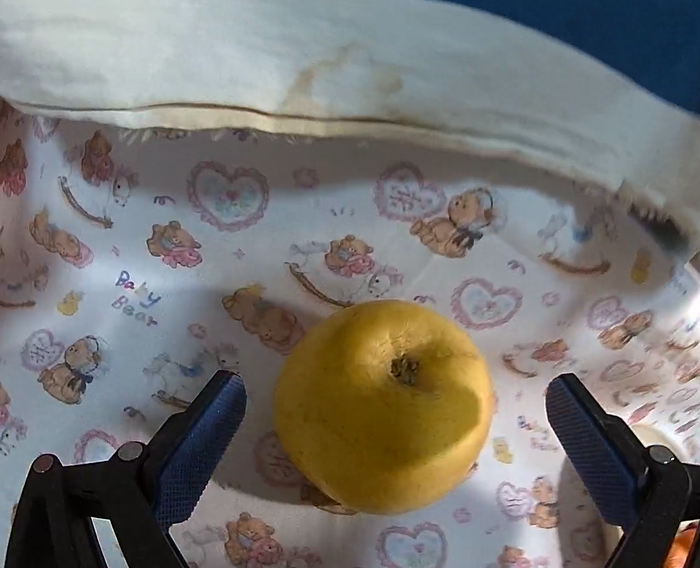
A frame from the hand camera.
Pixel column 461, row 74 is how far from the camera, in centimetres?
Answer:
7.1 centimetres
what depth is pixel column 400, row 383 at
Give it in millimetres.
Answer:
112 millimetres
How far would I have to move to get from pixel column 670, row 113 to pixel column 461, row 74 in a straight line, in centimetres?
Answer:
7.0 centimetres
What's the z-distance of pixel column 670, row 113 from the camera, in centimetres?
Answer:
6.8 centimetres
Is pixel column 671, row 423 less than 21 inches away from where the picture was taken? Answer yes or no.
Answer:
yes
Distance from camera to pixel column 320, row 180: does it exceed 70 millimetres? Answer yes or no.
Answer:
yes
